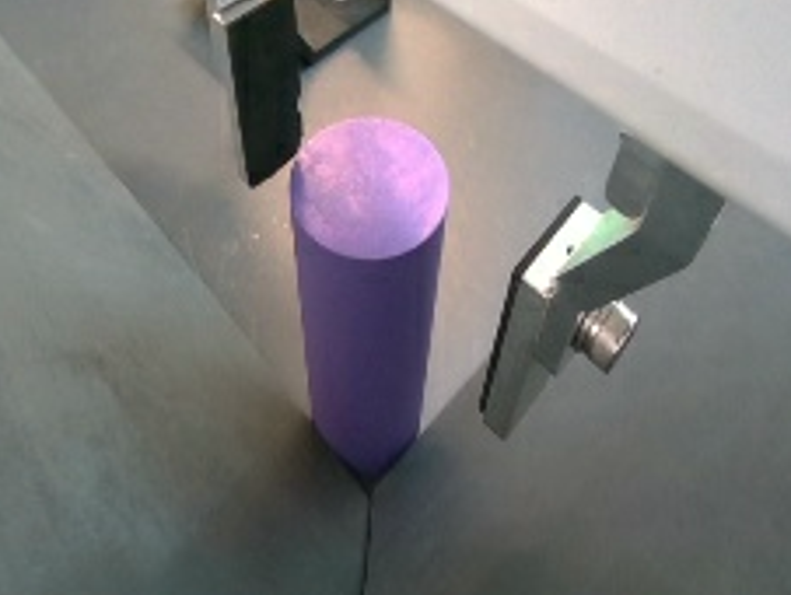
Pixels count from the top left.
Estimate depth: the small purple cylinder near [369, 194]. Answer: In this image, the depth of the small purple cylinder near [369, 194] is roughly 16.6 cm.
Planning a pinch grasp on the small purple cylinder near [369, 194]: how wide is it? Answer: The estimated width of the small purple cylinder near [369, 194] is 4.2 cm.
